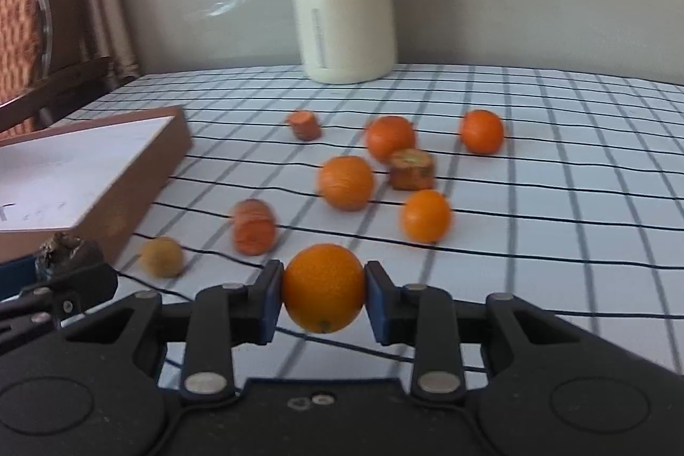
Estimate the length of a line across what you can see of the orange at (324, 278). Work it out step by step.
Physical span: about 3.0 cm
Endpoints: (324, 243), (324, 333)
Apparent span = 333 - 243 = 90 px
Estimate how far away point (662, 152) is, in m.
0.269
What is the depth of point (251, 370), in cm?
16.8
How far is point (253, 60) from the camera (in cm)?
71.1
